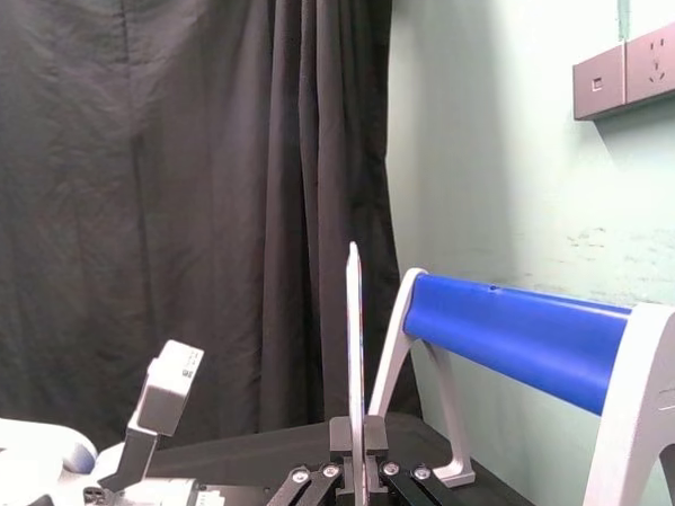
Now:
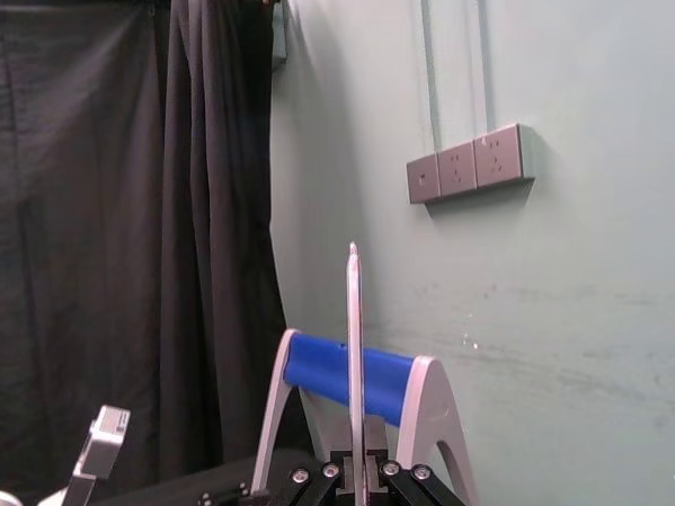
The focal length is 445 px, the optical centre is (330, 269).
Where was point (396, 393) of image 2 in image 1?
[594, 362]
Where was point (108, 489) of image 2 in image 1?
[211, 430]
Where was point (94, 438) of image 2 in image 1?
[150, 384]
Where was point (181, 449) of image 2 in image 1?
[283, 397]
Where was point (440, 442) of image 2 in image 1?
[671, 445]
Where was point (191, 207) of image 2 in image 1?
[299, 138]
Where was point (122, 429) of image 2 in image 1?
[190, 374]
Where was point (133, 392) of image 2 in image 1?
[236, 335]
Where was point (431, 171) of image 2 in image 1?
[612, 71]
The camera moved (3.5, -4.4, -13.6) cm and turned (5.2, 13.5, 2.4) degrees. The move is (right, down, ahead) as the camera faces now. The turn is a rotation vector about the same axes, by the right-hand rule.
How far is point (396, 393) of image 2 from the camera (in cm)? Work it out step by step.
Match in image 1: (594, 362)
Lens distortion: small
Without the rotation = (594, 362) rotated by (-5.2, -13.5, -2.4) degrees = (475, 385)
Disparity in x = 475 − 396 = 79 px
Pixels from centre = 475 − 330 = 145 px
Depth = (focal length × move right − pixels from centre × move ahead) ÷ disparity = (445 × 3.5 − 145 × (-13.6)) ÷ 79 = (1557.5 − (-1972)) ÷ 79 = 3529.5 ÷ 79 = 44.7 cm
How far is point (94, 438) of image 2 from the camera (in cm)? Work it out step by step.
Match in image 1: (150, 384)
Lens distortion: small
Without the rotation = (150, 384) rotated by (-5.2, -13.5, -2.4) degrees = (11, 459)
Disparity in x = 11 − 94 = -83 px
Pixels from centre = 11 − 330 = -319 px
Depth = (focal length × move right − pixels from centre × move ahead) ÷ disparity = (445 × 3.5 − (-319) × (-13.6)) ÷ (-83) = (1557.5 − 4338.4) ÷ (-83) = -2780.9 ÷ (-83) = 33.5 cm
